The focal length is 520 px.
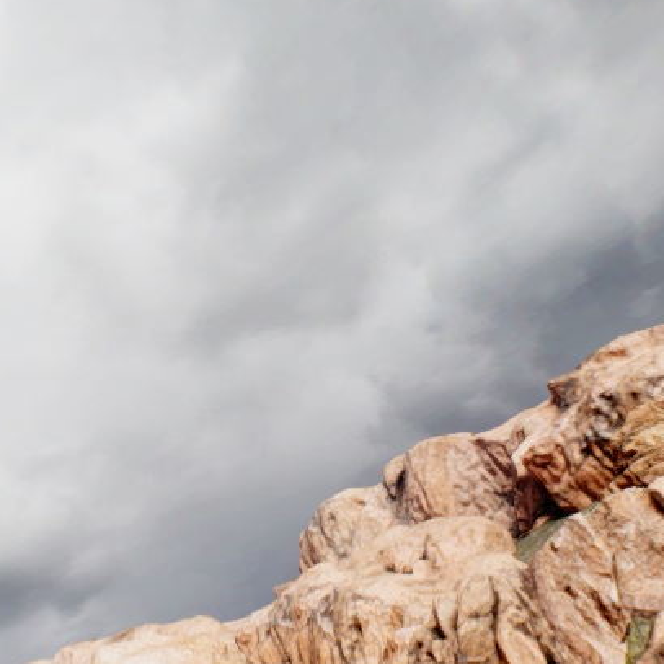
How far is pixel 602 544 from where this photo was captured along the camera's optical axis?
28.7 meters

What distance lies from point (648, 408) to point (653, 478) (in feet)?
15.4

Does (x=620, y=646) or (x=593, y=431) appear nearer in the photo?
(x=620, y=646)

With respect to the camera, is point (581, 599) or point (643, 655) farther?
point (581, 599)

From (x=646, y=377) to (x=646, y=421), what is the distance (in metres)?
49.1

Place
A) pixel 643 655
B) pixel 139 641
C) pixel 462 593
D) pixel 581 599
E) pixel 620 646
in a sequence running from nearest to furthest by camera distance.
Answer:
pixel 643 655 → pixel 620 646 → pixel 581 599 → pixel 462 593 → pixel 139 641

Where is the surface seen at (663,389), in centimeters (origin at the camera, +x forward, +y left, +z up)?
(7392, -4650, -825)

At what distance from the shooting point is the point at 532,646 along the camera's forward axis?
27032mm

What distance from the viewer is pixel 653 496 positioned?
30025 mm

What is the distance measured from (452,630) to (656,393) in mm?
57308

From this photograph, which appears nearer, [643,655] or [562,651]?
[643,655]

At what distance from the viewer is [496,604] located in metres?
30.0

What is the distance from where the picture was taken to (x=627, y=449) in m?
33.5

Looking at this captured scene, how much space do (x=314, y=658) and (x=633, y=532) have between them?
59.7 metres

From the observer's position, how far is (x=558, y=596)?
29332 millimetres

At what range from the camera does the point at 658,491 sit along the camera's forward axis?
2911cm

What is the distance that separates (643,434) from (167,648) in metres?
56.0

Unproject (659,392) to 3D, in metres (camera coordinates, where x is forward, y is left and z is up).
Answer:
(73.96, -46.08, -8.72)

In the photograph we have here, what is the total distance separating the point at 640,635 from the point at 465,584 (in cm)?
935

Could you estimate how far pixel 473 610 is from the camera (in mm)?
30238

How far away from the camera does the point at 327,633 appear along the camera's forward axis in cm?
7302

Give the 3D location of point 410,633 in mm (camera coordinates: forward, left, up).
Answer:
(56691, -8549, -33246)

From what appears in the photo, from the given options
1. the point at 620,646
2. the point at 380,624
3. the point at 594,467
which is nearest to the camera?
the point at 620,646
